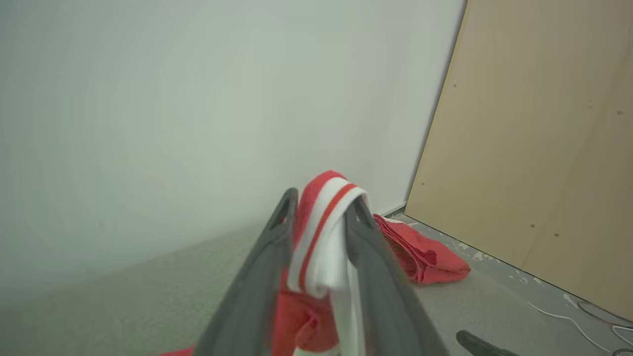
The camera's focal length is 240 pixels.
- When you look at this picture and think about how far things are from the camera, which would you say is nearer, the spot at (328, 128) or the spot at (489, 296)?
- the spot at (489, 296)
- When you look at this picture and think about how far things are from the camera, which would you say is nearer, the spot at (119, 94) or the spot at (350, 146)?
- the spot at (119, 94)
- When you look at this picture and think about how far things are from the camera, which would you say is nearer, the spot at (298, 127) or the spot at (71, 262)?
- the spot at (71, 262)
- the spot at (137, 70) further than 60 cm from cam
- no
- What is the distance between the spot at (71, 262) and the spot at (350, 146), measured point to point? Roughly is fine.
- 75 cm
